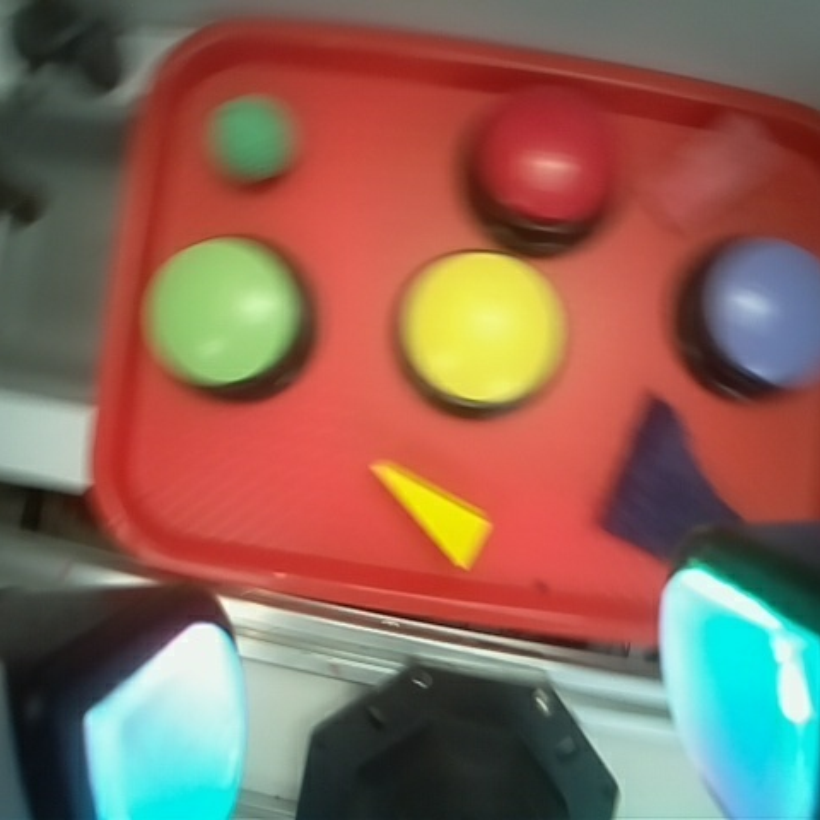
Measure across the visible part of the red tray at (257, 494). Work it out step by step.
Actual span ≈ 29.7 cm
Edges: (452, 620), (526, 51)
Span in the image = √((526 - 452)² + (620 - 51)²) = 574 px
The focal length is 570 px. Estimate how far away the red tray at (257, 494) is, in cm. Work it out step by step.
Distance from the camera = focal length × actual span / span in the image = 570 × 29.7 / 574 = 29.5 cm
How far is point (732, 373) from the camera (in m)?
0.283
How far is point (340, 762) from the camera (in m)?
0.258
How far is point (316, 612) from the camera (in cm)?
27.7
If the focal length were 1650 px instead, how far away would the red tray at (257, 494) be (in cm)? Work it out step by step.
Distance from the camera = focal length × actual span / span in the image = 1650 × 29.7 / 574 = 85.4 cm
